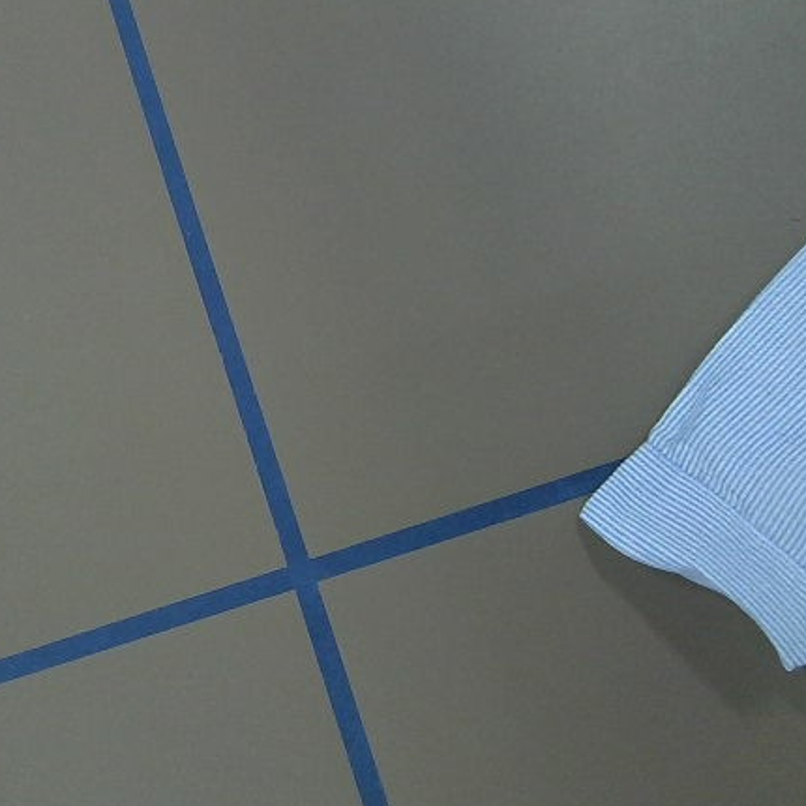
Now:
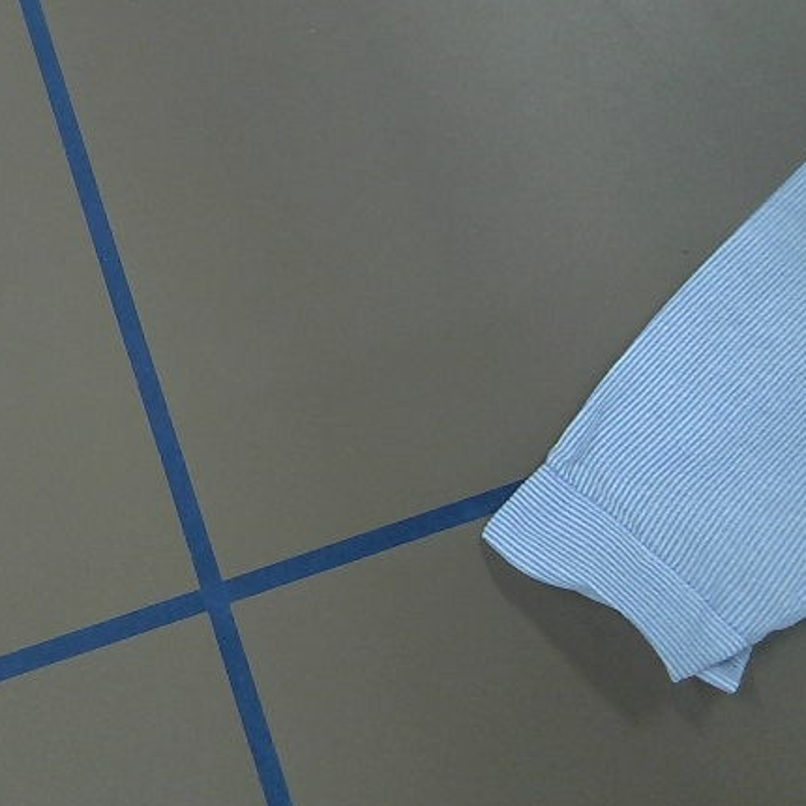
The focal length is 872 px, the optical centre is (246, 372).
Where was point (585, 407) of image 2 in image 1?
[690, 383]
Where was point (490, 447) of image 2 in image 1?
[588, 424]
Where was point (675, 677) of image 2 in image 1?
[789, 665]
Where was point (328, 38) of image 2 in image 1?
[416, 4]
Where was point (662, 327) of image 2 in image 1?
[773, 299]
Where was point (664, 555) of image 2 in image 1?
[776, 538]
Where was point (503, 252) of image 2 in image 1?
[601, 222]
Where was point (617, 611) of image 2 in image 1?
[726, 597]
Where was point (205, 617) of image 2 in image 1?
[292, 595]
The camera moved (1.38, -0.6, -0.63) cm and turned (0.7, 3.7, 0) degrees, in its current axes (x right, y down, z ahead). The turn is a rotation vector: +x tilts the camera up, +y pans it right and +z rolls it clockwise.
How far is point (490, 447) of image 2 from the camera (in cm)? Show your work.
Same point in image 1: (588, 424)
Lens distortion: small
Corrected for the turn = (588, 424) rotated by (-0.7, -3.7, 0) degrees = (525, 433)
Disparity in x = 525 - 490 = 35 px
Pixels from centre = 525 - 246 = 279 px
Depth = (focal length · move right - pixels from centre · move ahead) / disparity = (872 · 1.38 - 279 · (-0.63)) / 35 = (1203.36 - (-175.77)) / 35 = 1379.13 / 35 = 39.4 cm
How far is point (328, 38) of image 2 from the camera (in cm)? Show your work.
Same point in image 1: (416, 4)
Lens distortion: small
Corrected for the turn = (416, 4) rotated by (-0.7, -3.7, 0) degrees = (357, 20)
Disparity in x = 357 - 328 = 29 px
Pixels from centre = 357 - 246 = 111 px
Depth = (focal length · move right - pixels from centre · move ahead) / disparity = (872 · 1.38 - 111 · (-0.63)) / 29 = (1203.36 - (-69.93)) / 29 = 1273.29 / 29 = 43.9 cm
